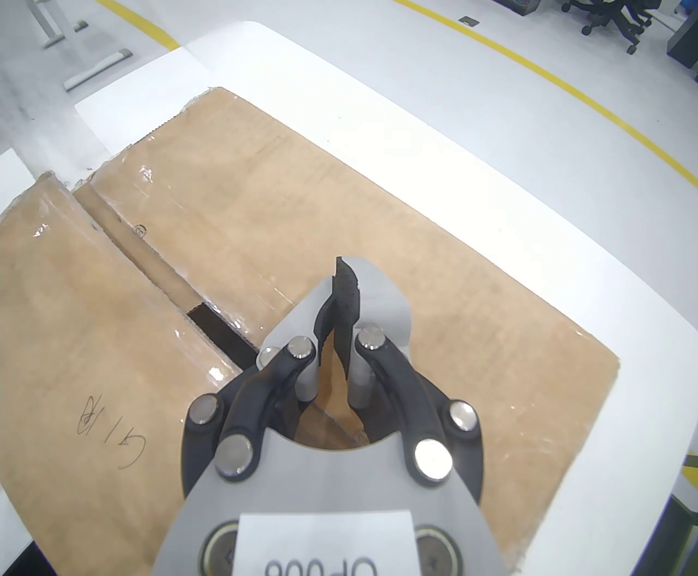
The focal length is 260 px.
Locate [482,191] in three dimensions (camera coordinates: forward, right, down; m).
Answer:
(0.358, 0.205, -0.126)

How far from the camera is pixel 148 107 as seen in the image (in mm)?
413

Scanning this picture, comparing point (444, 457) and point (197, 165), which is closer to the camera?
point (444, 457)

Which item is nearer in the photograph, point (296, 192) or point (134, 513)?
point (134, 513)

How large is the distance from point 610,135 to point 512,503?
2.065 m

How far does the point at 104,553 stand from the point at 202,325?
0.317 feet

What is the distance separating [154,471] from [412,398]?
109 millimetres

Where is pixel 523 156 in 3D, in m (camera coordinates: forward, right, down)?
(1.195, 0.902, -0.600)

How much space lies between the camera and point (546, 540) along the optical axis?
0.221 m

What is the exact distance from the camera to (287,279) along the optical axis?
13.3 cm

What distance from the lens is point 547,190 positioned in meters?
1.128

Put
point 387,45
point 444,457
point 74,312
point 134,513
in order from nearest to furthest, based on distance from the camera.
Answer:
point 444,457
point 134,513
point 74,312
point 387,45

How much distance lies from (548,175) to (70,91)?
8.250ft

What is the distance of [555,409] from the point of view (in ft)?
0.368

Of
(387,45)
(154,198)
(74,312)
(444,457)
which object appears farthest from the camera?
(387,45)

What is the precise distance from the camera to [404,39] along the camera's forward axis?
4.941ft

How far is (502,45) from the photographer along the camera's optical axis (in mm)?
1526

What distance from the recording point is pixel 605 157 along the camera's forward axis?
1213mm

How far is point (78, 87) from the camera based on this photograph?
1.315 m

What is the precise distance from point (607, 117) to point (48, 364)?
7.584 ft

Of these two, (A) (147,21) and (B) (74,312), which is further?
(A) (147,21)

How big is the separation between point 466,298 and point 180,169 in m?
0.182

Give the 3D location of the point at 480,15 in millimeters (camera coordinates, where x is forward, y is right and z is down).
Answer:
(1650, 1013, -1861)
